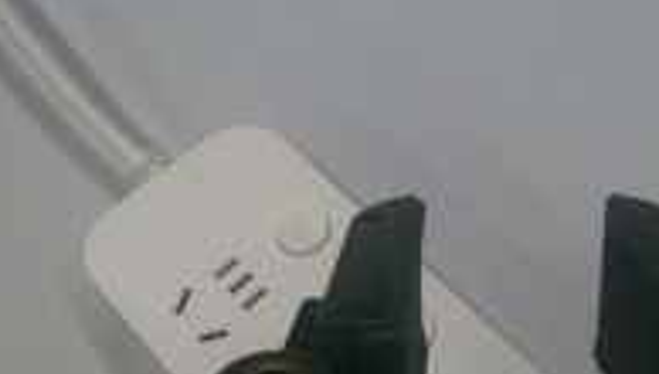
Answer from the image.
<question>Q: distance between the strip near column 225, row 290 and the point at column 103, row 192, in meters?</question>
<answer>They're about 0.081m apart.</answer>
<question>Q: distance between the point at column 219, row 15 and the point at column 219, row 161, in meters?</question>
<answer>They're about 0.097m apart.</answer>
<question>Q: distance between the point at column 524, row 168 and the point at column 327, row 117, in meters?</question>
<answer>They're about 0.073m apart.</answer>
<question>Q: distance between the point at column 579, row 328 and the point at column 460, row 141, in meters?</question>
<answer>They're about 0.078m apart.</answer>
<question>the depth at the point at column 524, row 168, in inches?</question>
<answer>It's 9.8in away.</answer>
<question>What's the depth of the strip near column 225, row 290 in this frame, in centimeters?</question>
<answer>Roughly 20.5cm.</answer>
